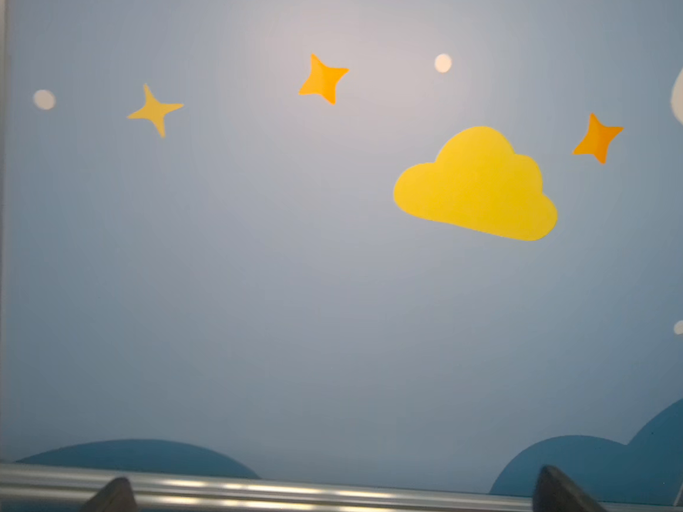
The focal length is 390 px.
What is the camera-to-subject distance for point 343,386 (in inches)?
22.72

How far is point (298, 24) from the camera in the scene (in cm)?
46.1

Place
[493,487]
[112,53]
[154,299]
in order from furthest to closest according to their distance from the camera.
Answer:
1. [493,487]
2. [154,299]
3. [112,53]

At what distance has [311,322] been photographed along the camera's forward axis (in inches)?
21.43

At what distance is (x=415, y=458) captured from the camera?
0.63 meters

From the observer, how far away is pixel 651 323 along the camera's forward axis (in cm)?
66.4

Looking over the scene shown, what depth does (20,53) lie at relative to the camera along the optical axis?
41.7 cm

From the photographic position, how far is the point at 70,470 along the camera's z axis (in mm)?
502

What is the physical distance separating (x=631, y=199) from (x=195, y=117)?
0.62 m

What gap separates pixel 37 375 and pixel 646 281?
2.911ft

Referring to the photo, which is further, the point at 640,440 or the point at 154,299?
the point at 640,440

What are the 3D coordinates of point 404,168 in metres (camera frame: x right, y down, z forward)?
(0.081, -0.105, 0.522)

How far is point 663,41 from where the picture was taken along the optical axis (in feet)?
1.81

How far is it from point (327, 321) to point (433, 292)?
15.7 cm

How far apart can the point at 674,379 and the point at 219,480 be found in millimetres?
775

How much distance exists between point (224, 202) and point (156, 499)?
1.228 feet

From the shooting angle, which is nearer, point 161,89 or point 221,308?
point 161,89

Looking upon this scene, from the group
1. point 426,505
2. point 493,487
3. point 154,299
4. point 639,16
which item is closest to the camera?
point 154,299

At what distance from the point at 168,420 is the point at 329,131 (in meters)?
0.42

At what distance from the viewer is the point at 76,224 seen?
1.505 ft

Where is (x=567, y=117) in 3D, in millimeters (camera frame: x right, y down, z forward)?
(308, -175, 551)

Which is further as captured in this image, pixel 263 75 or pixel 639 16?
pixel 639 16

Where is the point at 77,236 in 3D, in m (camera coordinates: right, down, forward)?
(-0.314, -0.021, 0.462)
